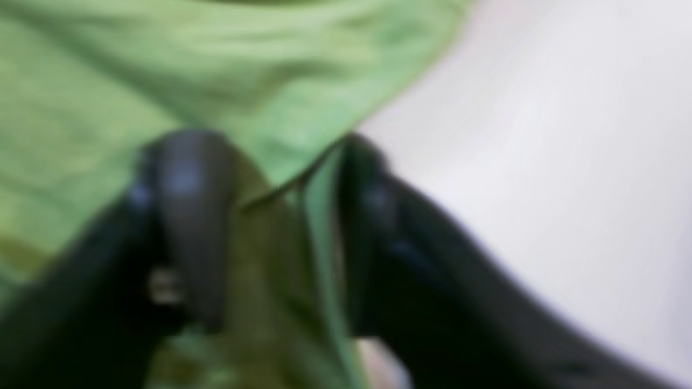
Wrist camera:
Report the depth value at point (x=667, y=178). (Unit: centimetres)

12.7

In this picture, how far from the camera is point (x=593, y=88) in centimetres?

12.0

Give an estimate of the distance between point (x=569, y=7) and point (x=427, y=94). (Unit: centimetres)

4.0

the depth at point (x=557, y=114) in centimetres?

11.9

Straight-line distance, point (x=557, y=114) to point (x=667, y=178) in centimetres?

3.3

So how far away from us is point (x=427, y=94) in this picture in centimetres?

10.7

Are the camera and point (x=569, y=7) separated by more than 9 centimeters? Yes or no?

Yes

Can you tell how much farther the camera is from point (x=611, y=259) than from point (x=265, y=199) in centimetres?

2.8

